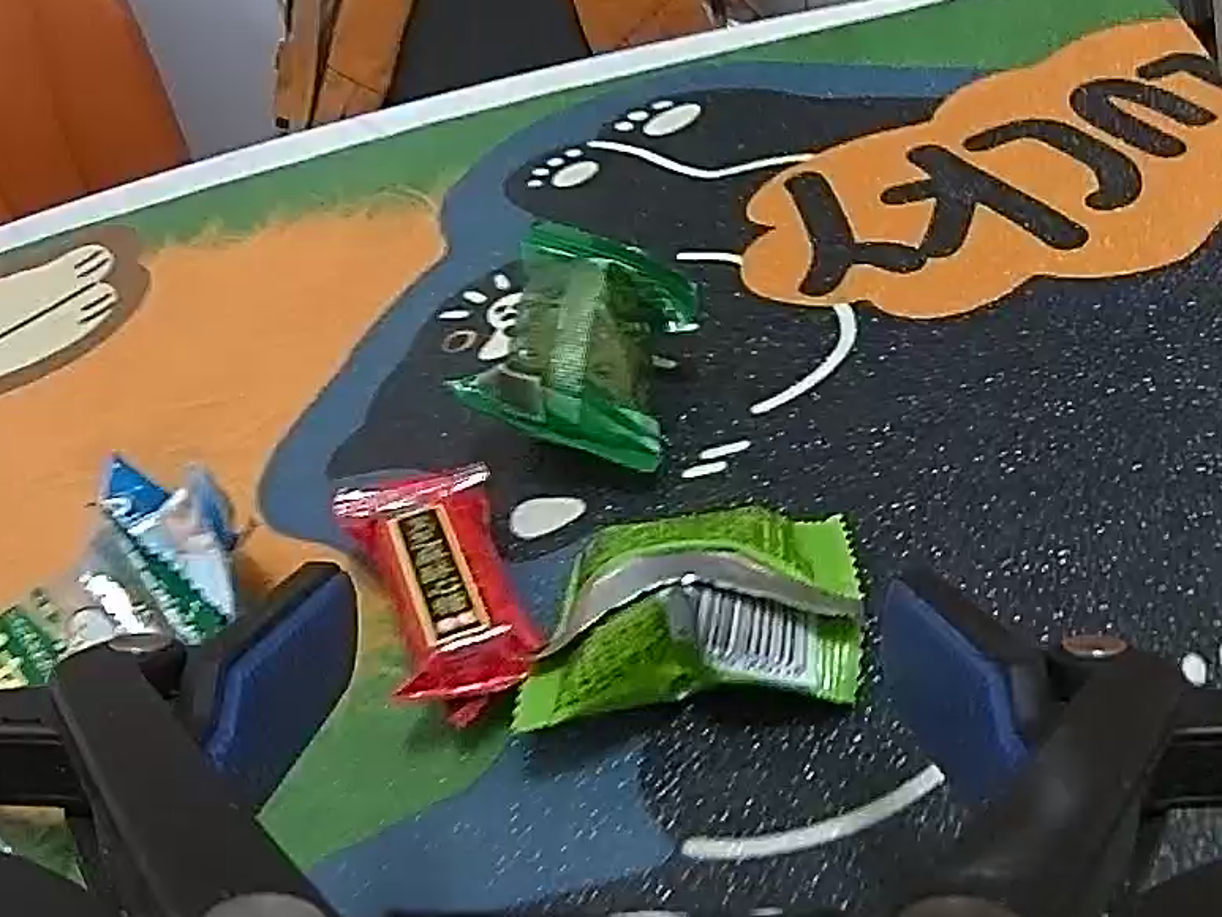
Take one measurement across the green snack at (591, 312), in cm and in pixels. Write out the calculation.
Actual size ≈ 4.7 cm
Opposite edges: (549, 440), (615, 242)
Size in pixels = √((615 - 549)² + (440 - 242)²) = 209 px
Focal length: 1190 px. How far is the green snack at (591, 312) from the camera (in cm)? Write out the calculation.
Depth = focal length × actual size / size in pixels = 1190 × 4.7 / 209 = 26.8 cm
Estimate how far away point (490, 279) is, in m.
0.35
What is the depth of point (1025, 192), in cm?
29.5
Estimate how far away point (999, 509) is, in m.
0.22
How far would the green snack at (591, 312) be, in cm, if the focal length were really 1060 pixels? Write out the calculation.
Depth = focal length × actual size / size in pixels = 1060 × 4.7 / 209 = 23.8 cm
